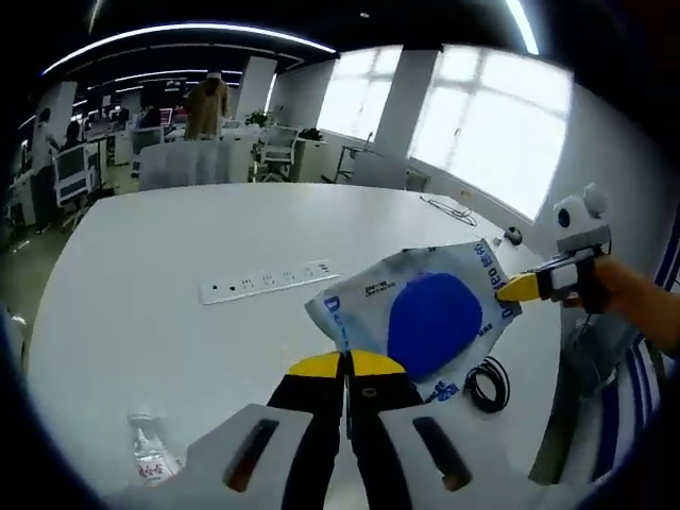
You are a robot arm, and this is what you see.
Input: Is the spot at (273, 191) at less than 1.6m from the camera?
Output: Yes
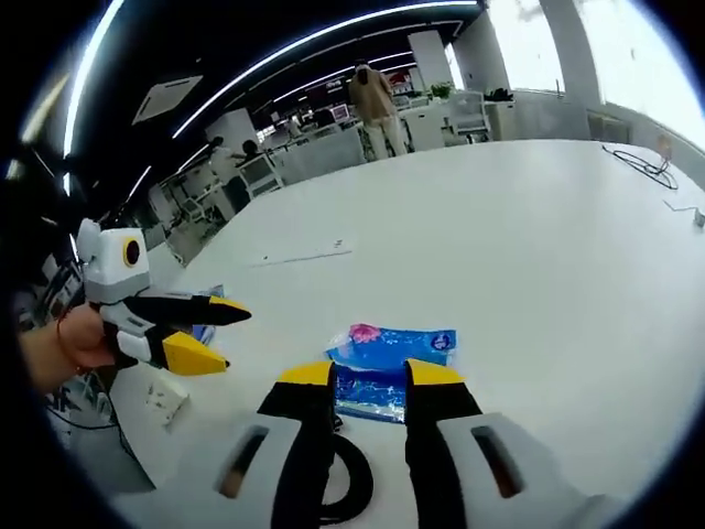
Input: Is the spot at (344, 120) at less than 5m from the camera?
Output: Yes
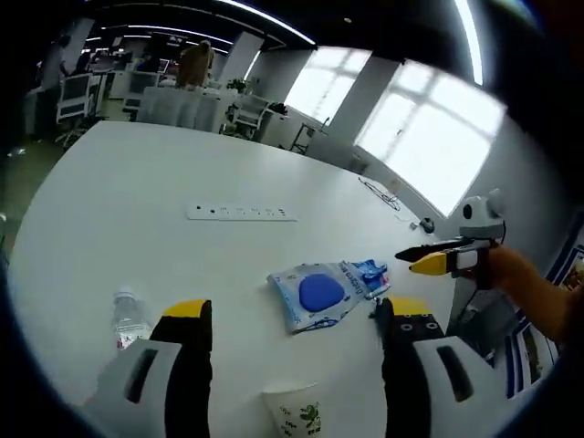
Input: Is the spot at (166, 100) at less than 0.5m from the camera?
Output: No
